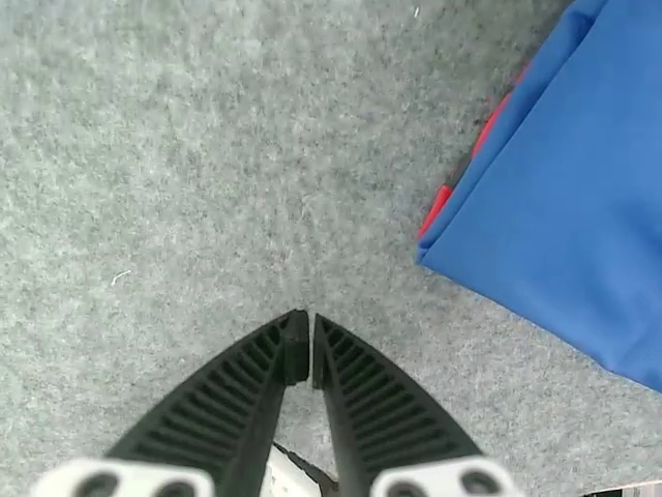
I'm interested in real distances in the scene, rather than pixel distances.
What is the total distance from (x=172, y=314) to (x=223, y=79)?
4.77 inches

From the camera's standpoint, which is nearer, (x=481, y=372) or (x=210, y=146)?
(x=210, y=146)

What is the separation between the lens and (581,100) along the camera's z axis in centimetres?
18.5

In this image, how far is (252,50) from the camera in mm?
202

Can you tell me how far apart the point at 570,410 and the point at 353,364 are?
0.21m

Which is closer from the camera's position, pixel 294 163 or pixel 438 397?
pixel 294 163

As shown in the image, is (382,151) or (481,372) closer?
(382,151)

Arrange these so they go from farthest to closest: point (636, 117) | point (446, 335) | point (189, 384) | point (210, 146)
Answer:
point (446, 335) > point (210, 146) > point (636, 117) > point (189, 384)

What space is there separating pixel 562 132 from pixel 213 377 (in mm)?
163

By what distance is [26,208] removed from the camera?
0.738 feet

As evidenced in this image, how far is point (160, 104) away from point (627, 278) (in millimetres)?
216

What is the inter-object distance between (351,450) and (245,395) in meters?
0.03

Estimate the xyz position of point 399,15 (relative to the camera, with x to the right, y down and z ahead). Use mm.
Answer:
(25, -99, 198)

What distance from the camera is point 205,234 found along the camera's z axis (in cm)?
23.0

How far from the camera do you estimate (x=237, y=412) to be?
94 mm

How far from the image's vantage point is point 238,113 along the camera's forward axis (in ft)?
0.69

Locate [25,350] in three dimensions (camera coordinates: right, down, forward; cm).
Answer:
(-17.0, 5.4, 25.1)

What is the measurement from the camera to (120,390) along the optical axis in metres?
0.26

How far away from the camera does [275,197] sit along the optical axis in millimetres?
224

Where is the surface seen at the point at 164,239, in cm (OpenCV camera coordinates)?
(-8.7, -0.5, 23.1)

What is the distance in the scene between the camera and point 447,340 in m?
0.25

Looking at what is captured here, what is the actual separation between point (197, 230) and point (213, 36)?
8.8cm

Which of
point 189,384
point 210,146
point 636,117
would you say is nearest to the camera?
point 189,384
